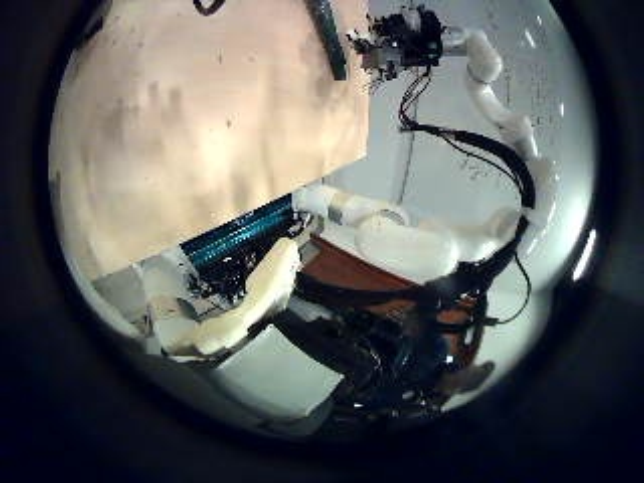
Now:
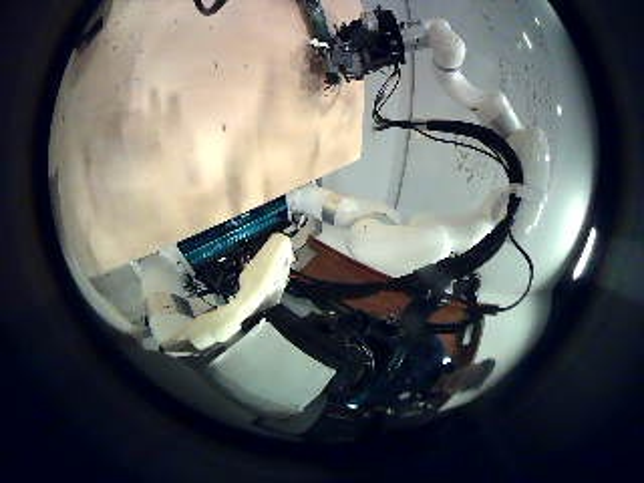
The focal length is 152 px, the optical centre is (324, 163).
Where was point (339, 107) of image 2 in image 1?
[346, 104]
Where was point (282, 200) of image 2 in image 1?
[288, 198]
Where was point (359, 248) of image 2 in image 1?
[368, 250]
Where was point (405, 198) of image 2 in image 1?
[409, 196]
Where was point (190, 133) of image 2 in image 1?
[192, 131]
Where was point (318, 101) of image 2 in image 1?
[325, 98]
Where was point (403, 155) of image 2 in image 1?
[407, 155]
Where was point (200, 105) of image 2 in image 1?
[203, 101]
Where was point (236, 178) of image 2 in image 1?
[241, 177]
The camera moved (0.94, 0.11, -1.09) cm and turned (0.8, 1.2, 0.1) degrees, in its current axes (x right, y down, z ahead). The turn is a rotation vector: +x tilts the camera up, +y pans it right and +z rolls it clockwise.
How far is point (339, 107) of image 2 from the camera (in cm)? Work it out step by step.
In image 1: (346, 104)
Lens distortion: small
With the camera's turn undone = (346, 104) rotated by (-0.8, -1.2, -0.1) degrees = (343, 107)
Parallax in x = 343 - 339 = 4 px, too small to triangulate
Depth by eye ≈ 52.4 cm
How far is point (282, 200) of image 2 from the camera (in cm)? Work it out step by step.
In image 1: (288, 198)
Lens distortion: small
With the camera's turn undone = (288, 198) rotated by (-0.8, -1.2, -0.1) degrees = (285, 200)
Parallax in x = 285 - 282 = 3 px, too small to triangulate
Depth by eye ≈ 44.8 cm
